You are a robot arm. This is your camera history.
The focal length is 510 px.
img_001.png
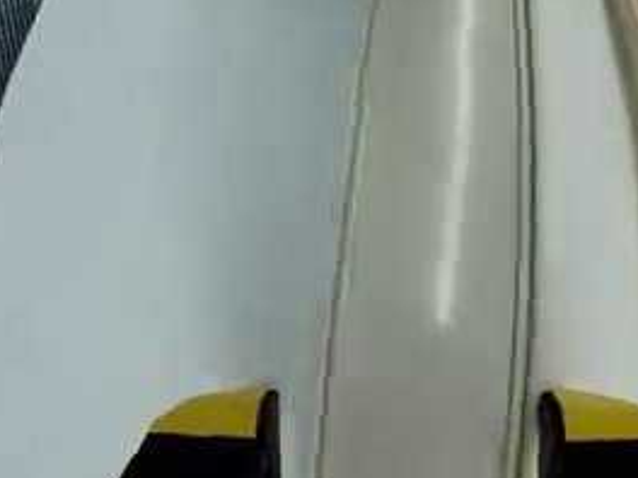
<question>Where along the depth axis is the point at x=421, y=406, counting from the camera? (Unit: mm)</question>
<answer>Close to 127 millimetres.</answer>
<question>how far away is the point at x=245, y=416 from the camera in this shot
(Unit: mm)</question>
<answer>Estimated at 101 millimetres.</answer>
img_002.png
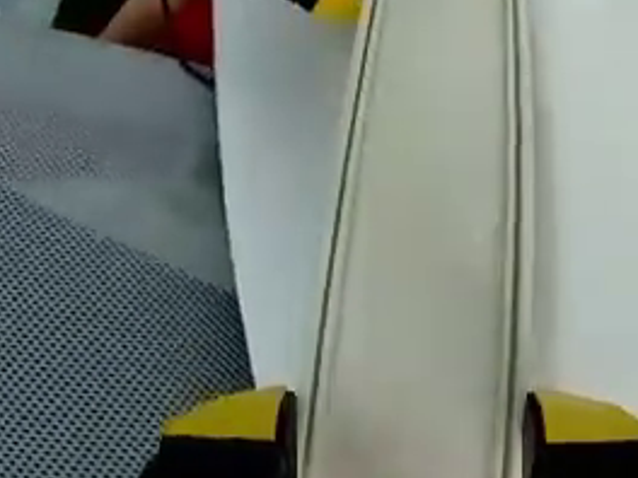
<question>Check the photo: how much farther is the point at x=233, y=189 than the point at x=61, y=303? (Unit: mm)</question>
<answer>Something like 50 millimetres.</answer>
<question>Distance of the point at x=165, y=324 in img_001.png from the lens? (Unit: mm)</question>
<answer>The depth is 144 millimetres.</answer>
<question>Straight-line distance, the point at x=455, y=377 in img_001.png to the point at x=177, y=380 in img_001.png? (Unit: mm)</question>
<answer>77 millimetres or so.</answer>
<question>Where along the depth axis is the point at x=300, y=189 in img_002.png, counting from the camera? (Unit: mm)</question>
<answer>Depth: 235 millimetres.</answer>
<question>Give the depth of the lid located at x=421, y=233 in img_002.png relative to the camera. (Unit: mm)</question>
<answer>Its depth is about 137 millimetres.</answer>
